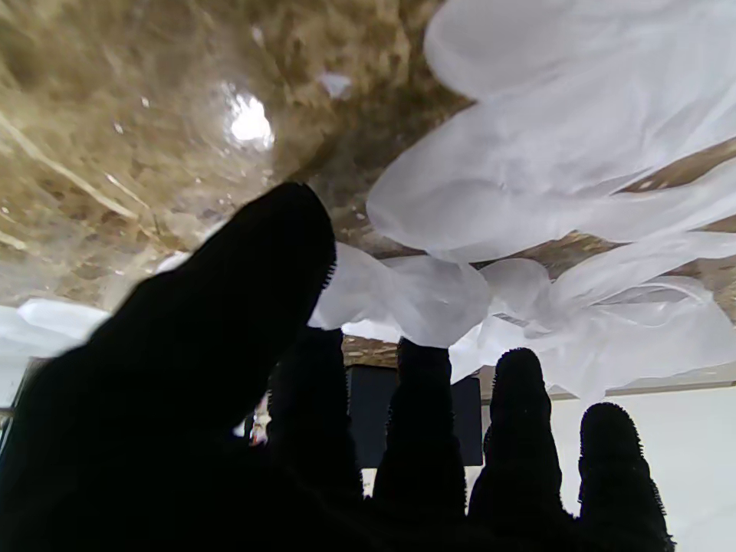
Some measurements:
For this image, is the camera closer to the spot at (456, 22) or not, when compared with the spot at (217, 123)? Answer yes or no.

Yes

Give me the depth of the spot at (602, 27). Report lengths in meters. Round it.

Close to 0.06 meters.

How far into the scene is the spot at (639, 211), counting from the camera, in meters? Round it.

0.09 meters or so.

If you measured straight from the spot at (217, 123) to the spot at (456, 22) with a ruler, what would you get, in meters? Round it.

0.05 meters or so.

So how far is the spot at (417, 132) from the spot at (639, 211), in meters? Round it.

Estimated: 0.06 meters.

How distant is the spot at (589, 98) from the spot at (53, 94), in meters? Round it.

0.10 meters or so.

